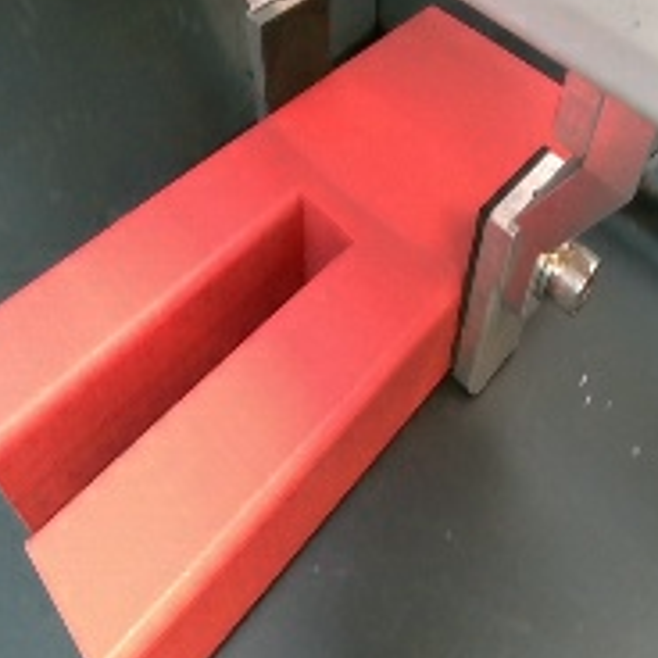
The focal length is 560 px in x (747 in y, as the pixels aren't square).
Depth estimate for the point at column 373, row 455, please.
12.3 centimetres.
Depth estimate for the point at column 62, row 627, please.
10.5 centimetres.
Depth estimate for the point at column 105, row 441, please.
12.2 centimetres.
Depth estimate for the point at column 480, row 563, please.
11.2 centimetres.
